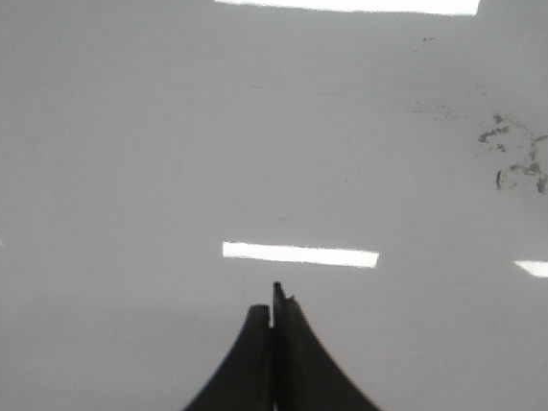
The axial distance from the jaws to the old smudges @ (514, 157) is 0.242 metres.
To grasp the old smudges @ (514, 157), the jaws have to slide right.
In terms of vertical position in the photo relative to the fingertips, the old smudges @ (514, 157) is further up.
